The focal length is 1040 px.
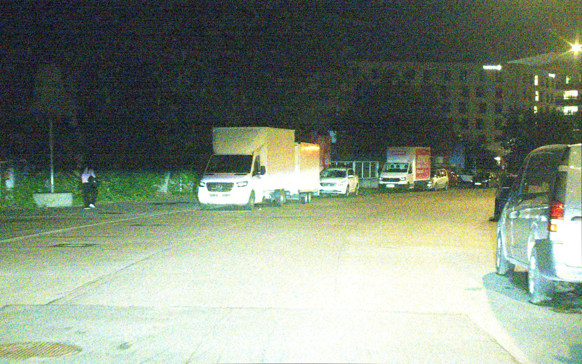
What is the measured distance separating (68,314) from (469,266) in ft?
29.4

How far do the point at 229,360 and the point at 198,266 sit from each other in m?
8.39

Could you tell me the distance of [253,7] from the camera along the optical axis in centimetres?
4355

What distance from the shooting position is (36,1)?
36.9 m

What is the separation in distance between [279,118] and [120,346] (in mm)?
50227

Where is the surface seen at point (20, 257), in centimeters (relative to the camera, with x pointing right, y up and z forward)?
(-494, -144, 1908)

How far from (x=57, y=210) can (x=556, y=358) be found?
3035 cm

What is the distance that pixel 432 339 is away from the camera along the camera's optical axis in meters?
9.86

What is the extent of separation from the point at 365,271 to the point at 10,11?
961 inches

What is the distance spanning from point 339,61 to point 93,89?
16.0 m

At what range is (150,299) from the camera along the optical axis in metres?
12.6

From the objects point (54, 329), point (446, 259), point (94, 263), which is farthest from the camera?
point (446, 259)

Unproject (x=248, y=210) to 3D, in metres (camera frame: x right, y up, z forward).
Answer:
(-1.48, -1.16, 38.15)

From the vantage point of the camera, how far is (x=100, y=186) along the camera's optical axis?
3653cm

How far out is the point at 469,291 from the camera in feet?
47.0

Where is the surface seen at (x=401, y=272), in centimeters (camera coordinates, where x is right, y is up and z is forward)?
(177, -148, 1642)

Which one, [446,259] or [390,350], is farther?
[446,259]

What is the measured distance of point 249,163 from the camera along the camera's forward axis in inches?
1545

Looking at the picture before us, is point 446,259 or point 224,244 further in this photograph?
point 224,244

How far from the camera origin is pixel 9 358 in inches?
334

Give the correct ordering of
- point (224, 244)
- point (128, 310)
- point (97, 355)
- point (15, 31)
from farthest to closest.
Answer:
point (15, 31) → point (224, 244) → point (128, 310) → point (97, 355)

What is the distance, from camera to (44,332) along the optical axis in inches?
388

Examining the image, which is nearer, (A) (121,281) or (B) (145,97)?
(A) (121,281)
